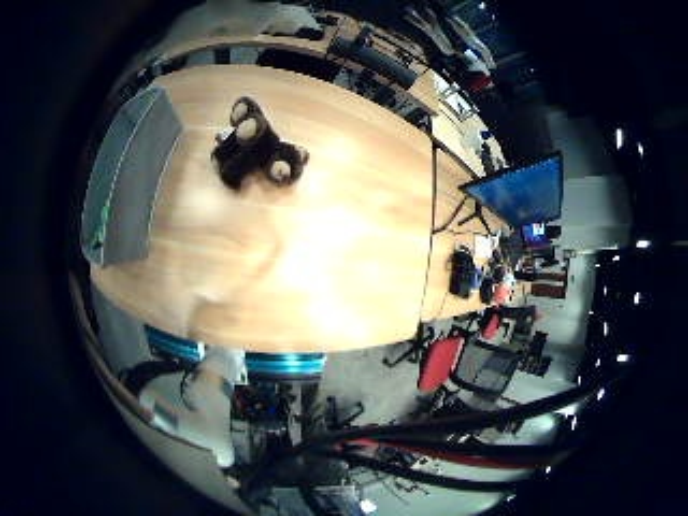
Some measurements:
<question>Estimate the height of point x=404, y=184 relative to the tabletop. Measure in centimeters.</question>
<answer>around 0.0 cm</answer>
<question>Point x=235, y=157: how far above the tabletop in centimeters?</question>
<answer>around 4.0 cm</answer>
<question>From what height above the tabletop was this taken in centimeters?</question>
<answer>around 35.5 cm</answer>
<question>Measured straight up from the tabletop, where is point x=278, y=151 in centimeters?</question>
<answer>around 7.9 cm</answer>
